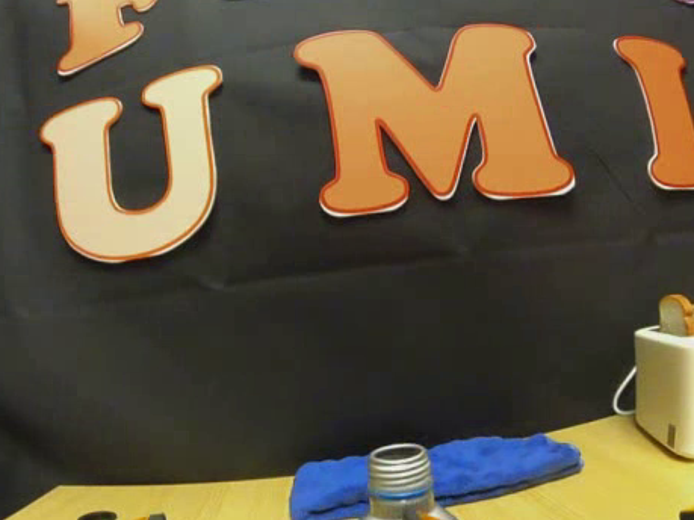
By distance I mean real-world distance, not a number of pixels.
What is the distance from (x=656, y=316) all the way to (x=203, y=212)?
65.6cm

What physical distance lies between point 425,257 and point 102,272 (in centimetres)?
42.7

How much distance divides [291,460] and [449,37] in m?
0.730

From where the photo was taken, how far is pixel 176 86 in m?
0.647

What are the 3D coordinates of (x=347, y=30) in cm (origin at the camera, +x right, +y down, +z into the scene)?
(1.4, -39.5, 66.1)

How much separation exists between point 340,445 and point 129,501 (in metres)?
0.300

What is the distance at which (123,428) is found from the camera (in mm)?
571

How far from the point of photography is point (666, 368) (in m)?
0.490

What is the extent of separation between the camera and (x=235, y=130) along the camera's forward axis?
24.68 inches

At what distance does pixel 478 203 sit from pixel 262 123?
0.308 metres

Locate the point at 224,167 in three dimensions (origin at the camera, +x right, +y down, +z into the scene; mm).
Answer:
(-158, -143, 616)

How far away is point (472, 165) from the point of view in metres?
0.612

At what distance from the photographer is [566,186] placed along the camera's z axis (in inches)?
24.10

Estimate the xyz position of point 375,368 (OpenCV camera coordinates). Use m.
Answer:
(0.039, 0.156, 0.605)

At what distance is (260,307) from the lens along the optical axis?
0.598m

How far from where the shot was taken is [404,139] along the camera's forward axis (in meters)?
0.617

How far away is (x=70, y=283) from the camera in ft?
1.922

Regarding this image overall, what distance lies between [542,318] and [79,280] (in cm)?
63.1
